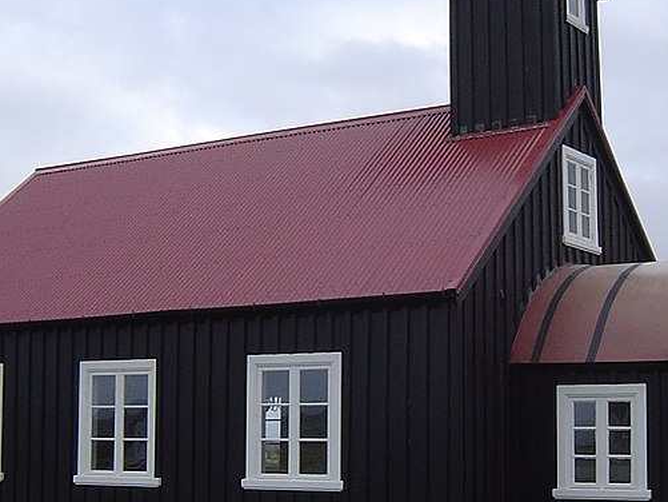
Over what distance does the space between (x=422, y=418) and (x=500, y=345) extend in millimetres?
1376

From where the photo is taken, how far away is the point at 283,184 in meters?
18.6

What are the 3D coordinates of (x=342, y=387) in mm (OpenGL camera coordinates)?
(90, -1532, -14843)

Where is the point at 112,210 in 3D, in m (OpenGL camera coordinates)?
(-3.35, 0.61, -20.28)

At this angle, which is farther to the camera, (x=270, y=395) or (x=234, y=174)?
(x=234, y=174)

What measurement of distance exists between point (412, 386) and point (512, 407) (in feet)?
4.67

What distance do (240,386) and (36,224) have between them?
268 inches

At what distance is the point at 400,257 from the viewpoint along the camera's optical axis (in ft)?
49.6

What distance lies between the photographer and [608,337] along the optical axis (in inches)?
577

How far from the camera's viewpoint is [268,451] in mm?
15485

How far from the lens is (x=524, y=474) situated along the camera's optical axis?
1501 centimetres

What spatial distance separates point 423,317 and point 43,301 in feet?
20.2

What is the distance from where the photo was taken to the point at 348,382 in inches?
583

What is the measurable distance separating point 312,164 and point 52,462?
17.7 feet

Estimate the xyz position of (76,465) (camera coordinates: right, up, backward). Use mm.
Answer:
(-3324, -2767, -17199)

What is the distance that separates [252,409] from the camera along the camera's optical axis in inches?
611

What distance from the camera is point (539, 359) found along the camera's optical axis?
48.9 feet

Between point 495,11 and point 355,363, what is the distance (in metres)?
5.72

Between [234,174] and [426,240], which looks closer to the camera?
[426,240]

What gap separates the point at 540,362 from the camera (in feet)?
48.8

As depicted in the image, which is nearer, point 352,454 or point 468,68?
point 352,454
